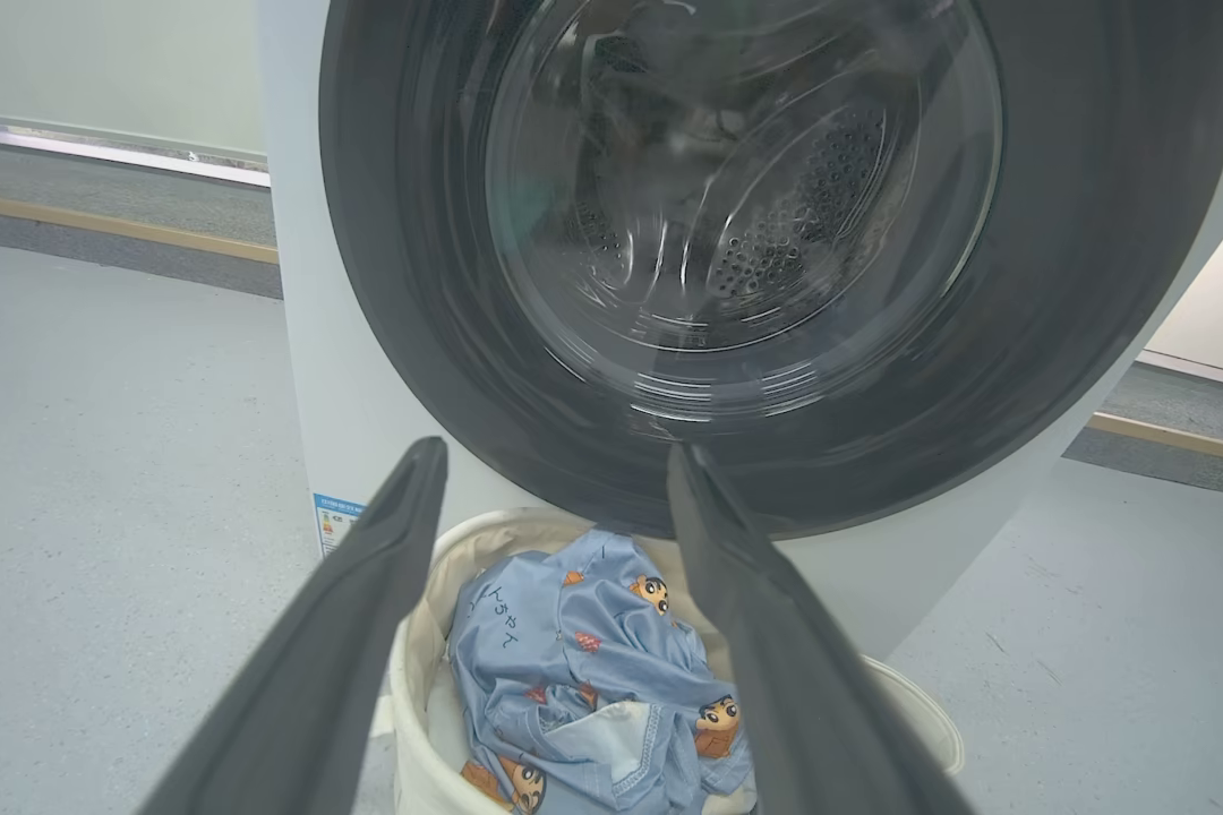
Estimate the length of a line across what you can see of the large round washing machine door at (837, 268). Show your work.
True span ~ 47.4 cm
Endpoints: (345, 268), (1165, 268)
Span in pixels = 1165 - 345 = 820 px
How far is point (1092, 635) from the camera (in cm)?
73.9
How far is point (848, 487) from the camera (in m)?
0.392
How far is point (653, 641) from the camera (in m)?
0.400
